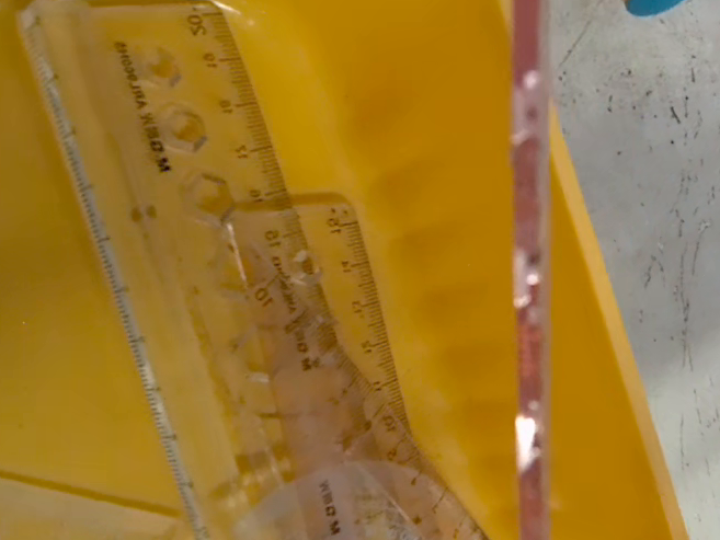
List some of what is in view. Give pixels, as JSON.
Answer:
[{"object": "pinkish stencil ruler", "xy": [528, 245]}]

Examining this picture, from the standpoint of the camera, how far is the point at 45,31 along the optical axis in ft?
0.569

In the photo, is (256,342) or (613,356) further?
(256,342)

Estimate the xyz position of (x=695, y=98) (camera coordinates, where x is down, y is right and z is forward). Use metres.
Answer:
(-0.067, 0.138, 0.285)

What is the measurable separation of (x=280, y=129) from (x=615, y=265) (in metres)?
0.126

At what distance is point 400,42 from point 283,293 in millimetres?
62

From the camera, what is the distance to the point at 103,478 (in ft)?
0.551

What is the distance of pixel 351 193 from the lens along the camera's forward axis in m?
0.200

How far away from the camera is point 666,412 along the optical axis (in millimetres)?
256

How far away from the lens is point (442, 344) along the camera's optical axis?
194 millimetres

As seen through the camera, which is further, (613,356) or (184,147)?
(184,147)

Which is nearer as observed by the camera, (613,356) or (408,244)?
(613,356)

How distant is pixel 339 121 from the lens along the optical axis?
0.650ft

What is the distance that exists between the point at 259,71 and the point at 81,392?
0.261 feet

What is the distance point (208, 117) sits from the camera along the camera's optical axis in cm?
18.6

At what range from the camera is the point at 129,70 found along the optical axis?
18.0 centimetres

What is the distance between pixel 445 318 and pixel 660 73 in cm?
15.2

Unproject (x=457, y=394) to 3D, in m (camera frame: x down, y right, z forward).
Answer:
(0.032, 0.027, 0.196)
